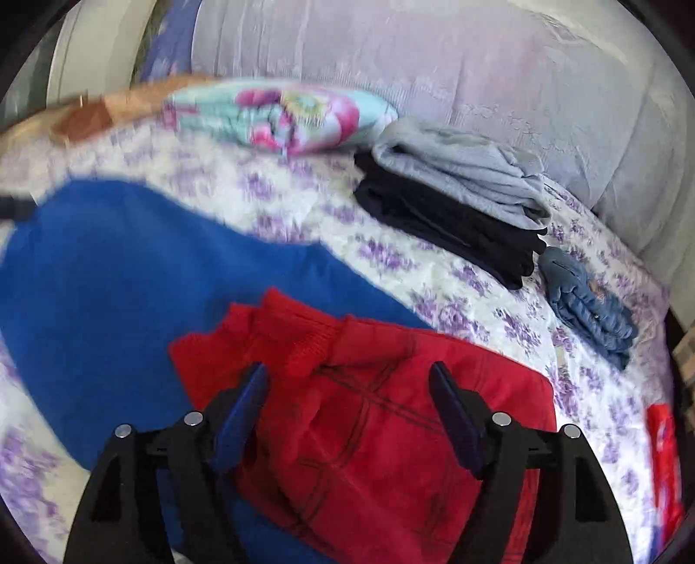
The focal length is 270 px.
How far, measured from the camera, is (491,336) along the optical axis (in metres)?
0.22

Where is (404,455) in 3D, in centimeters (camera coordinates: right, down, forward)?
(2.6, 7.7, 11.1)

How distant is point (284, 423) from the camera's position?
0.10m

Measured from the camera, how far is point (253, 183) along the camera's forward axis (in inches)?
10.85

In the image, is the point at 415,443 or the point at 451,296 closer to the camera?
the point at 415,443

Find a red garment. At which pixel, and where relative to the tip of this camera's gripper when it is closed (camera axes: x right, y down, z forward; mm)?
[391, 411], offset (20, 21, -7)

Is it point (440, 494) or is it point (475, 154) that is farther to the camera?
point (475, 154)

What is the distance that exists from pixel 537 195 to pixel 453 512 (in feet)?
1.15

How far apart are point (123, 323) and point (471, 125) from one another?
30.24 inches

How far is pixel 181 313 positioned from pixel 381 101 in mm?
679

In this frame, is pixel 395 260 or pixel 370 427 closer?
pixel 370 427

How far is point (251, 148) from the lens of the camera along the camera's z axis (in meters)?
0.35

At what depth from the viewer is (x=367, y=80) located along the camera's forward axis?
22.24 inches

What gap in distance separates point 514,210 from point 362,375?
296 millimetres

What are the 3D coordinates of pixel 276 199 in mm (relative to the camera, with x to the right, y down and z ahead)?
(-81, -105, 273)

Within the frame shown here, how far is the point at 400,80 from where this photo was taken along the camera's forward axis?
1.757 ft

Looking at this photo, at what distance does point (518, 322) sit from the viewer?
0.25 meters

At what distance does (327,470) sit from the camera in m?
0.10
